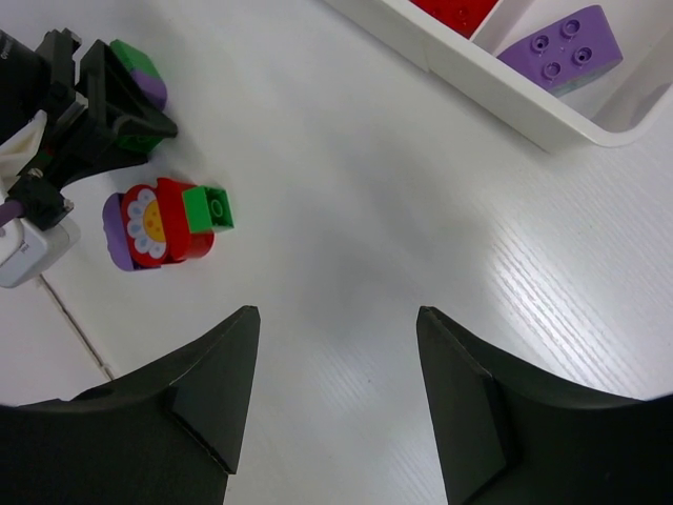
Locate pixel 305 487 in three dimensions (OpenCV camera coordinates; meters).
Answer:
(-0.030, 0.179, 0.320)

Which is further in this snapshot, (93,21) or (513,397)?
(93,21)

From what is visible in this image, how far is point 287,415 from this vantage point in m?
0.32

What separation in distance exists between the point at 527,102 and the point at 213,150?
0.24 metres

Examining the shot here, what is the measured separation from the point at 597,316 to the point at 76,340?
42.2 centimetres

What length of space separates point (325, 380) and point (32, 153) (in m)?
0.23

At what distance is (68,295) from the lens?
0.38 metres

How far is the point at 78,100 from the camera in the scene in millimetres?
221

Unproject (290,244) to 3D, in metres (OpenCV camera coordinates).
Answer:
(-0.041, -0.010, 0.315)

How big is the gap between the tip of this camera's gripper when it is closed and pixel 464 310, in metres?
0.16

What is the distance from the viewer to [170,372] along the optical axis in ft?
0.28

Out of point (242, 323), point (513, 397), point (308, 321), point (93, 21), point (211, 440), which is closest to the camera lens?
point (513, 397)

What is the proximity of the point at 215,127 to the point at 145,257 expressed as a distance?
0.378 ft

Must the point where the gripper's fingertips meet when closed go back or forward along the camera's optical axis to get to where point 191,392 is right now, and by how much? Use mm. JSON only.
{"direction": "back", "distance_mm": 66}

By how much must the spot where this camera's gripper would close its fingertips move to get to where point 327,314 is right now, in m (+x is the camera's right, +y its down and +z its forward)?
(-0.010, 0.021, 0.161)

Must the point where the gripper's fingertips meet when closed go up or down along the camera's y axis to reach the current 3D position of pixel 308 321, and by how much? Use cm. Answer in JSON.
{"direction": "down", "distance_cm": 2.7}

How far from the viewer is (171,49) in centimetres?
33.8

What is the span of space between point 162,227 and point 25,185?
0.12 m

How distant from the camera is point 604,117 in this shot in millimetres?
245

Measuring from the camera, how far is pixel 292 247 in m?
0.32

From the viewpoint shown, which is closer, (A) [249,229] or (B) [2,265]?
(B) [2,265]

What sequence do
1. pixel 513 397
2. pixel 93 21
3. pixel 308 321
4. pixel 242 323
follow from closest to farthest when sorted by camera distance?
pixel 513 397
pixel 242 323
pixel 308 321
pixel 93 21

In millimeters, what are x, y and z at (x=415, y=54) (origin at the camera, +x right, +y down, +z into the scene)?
(45, -127, 257)

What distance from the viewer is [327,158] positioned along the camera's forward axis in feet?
1.00

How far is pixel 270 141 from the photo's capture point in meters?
0.32

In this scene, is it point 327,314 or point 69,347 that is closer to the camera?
point 327,314

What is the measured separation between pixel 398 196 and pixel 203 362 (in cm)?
22.1
